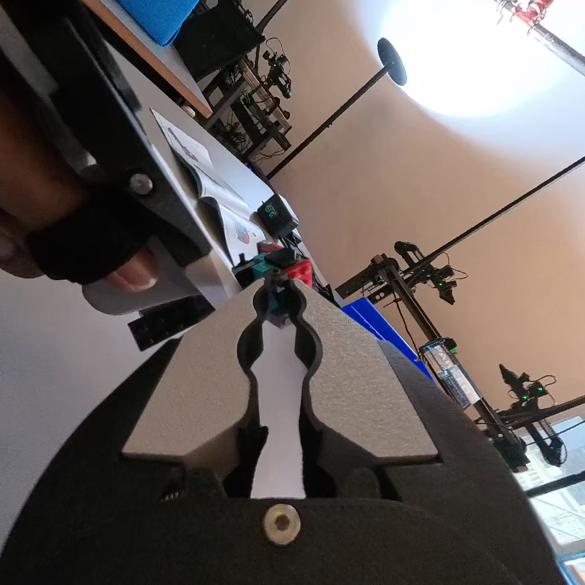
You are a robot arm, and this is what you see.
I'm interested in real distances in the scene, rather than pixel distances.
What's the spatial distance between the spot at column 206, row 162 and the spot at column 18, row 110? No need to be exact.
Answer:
~53 centimetres
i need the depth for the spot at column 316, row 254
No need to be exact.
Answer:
It's about 320 centimetres away.
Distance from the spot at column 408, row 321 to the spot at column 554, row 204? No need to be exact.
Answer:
Close to 133 centimetres.
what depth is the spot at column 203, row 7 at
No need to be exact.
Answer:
I'd estimate 264 centimetres.
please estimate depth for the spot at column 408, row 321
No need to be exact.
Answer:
Somewhere near 267 centimetres.
